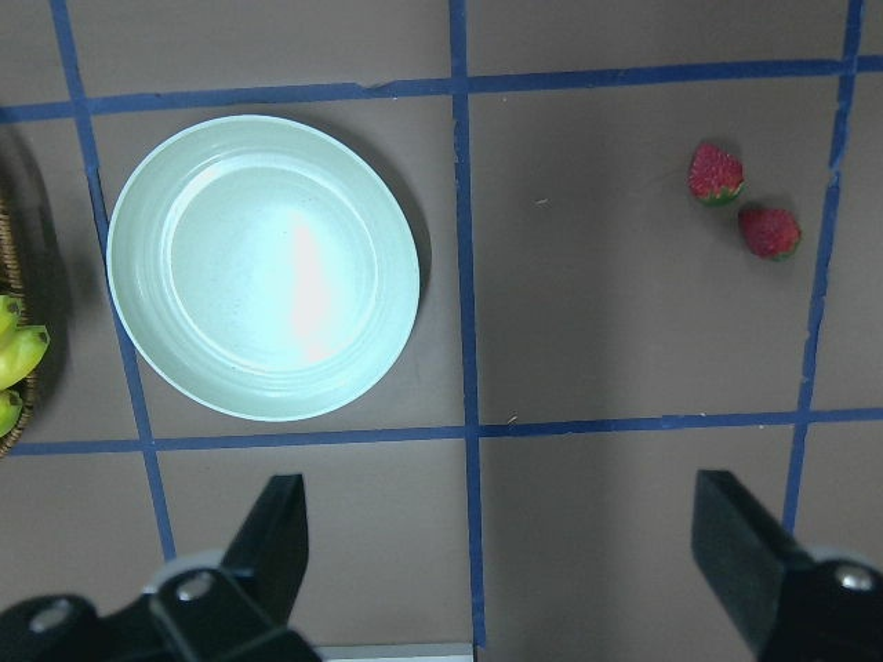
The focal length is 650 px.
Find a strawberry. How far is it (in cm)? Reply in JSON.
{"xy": [715, 179], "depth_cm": 38.9}
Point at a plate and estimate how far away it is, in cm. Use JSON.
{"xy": [265, 275], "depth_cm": 43.0}
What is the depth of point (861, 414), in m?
0.47
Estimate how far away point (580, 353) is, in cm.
45.2
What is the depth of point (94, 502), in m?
0.49
